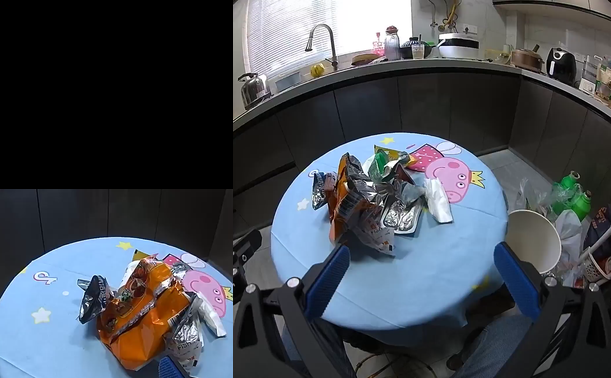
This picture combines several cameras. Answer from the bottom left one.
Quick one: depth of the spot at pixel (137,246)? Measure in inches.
About 23.0 in
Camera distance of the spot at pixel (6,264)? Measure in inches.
About 34.5 in
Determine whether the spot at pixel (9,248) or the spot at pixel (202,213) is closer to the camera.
The spot at pixel (9,248)
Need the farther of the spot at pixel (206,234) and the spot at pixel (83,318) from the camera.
The spot at pixel (206,234)
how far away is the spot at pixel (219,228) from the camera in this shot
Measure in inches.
About 60.2 in
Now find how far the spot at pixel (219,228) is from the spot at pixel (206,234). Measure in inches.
About 6.1 in
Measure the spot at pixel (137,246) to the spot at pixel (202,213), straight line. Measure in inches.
About 41.4 in
